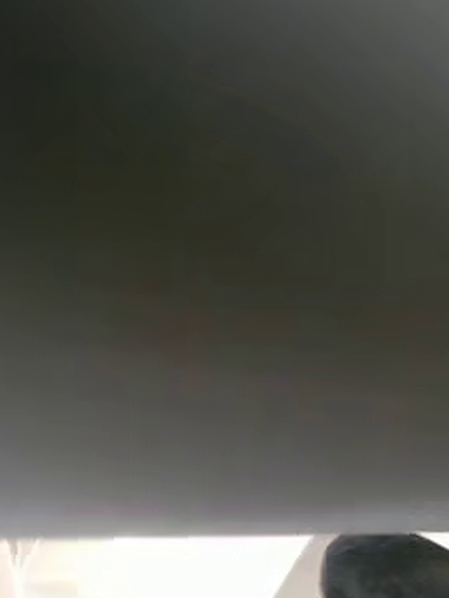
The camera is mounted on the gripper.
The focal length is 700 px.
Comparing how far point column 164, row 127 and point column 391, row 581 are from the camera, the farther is point column 391, row 581.
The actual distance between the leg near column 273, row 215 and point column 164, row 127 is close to 0.4 inches.
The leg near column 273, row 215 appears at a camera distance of 2.0 inches.
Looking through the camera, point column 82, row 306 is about 1.8 inches away.
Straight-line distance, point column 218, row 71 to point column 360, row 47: 0.5 inches.
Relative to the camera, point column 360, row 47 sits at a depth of 2.2 inches.
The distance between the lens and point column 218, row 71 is 1.9 inches.
